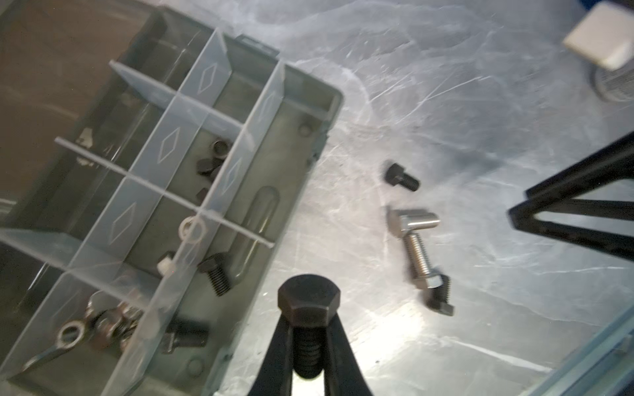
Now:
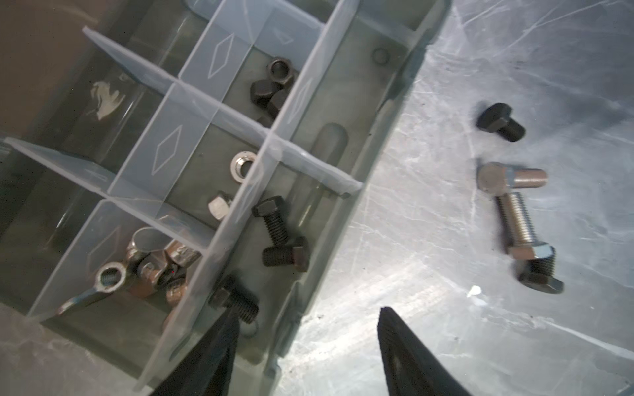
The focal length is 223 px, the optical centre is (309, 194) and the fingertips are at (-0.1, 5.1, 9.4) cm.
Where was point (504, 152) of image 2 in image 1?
[408, 199]
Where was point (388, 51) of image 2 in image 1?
[310, 126]
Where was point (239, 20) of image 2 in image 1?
[184, 115]
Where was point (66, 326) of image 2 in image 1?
[30, 382]
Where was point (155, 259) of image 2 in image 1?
[110, 314]
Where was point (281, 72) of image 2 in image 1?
[223, 148]
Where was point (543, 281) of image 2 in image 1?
[438, 307]
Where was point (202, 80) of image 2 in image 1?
[152, 167]
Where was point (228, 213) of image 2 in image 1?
[167, 276]
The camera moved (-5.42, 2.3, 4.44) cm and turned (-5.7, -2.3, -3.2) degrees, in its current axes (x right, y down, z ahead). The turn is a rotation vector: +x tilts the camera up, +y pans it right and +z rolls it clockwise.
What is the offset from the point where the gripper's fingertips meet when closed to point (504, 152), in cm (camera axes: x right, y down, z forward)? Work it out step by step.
Same point in image 1: (408, 199)
Lens distortion: small
Corrected for the turn = (408, 199) rotated by (5.7, 2.3, 3.2) degrees = (419, 183)
Disparity in x = 419 − 504 = -85 px
Pixels from centre = 419 − 309 = 110 px
Depth = (focal length × move right − pixels from centre × move ahead) / disparity = (223 × (-5.42) − 110 × 4.44) / (-85) = (-1208.66 − 488.4) / (-85) = -1697.06 / (-85) = 20.0 cm
Right of the camera ≈ 17.6 cm
Down from the camera ≈ -3.5 cm
From the fingertips = (right, down, depth) − fingertips = (17.6, -3.5, 20.0) − (-0.1, 5.1, 9.4) = (17.7, -8.6, 10.6) cm
Between the fingers? no
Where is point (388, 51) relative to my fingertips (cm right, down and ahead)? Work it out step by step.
Same point in image 1: (310, 126)
Lens distortion: small
Corrected for the turn = (310, 126) rotated by (5.7, 2.3, 3.2) degrees = (324, 101)
Disparity in x = 324 − 388 = -64 px
Pixels from centre = 324 − 309 = 15 px
Depth = (focal length × move right − pixels from centre × move ahead) / disparity = (223 × (-5.42) − 15 × 4.44) / (-64) = (-1208.66 − 66.6) / (-64) = -1275.26 / (-64) = 19.9 cm
Right of the camera ≈ 7.1 cm
Down from the camera ≈ -11.9 cm
From the fingertips = (right, down, depth) − fingertips = (7.1, -11.9, 19.9) − (-0.1, 5.1, 9.4) = (7.2, -17.0, 10.5) cm
Between the fingers? no
